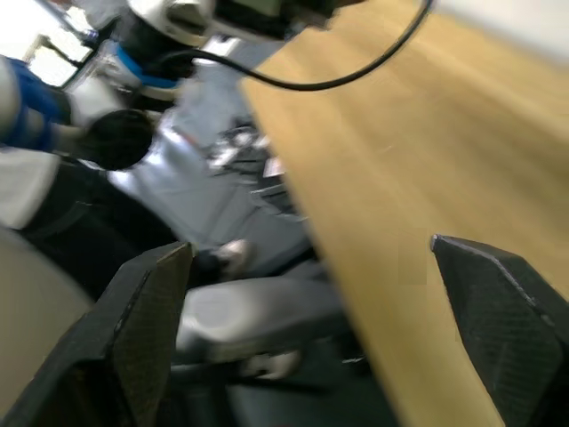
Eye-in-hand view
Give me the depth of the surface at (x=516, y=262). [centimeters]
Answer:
7.5
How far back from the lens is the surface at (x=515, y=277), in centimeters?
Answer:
6.9
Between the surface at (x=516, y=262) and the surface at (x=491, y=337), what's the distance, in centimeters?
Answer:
1.7
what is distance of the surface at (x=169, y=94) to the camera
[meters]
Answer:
0.319
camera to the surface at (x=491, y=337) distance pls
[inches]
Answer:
2.8
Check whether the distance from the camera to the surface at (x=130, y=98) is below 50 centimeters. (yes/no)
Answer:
Yes.
